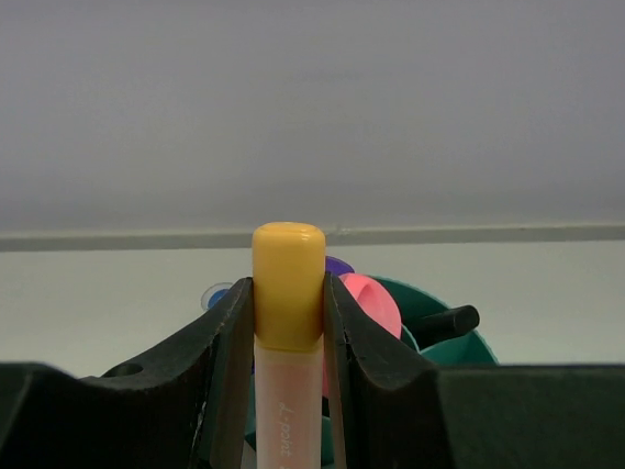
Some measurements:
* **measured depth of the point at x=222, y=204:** 17.6 inches
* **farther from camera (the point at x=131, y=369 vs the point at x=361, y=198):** the point at x=361, y=198
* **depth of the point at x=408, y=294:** 9.4 inches
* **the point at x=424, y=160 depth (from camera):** 16.0 inches
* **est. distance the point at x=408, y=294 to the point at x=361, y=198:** 8.3 inches
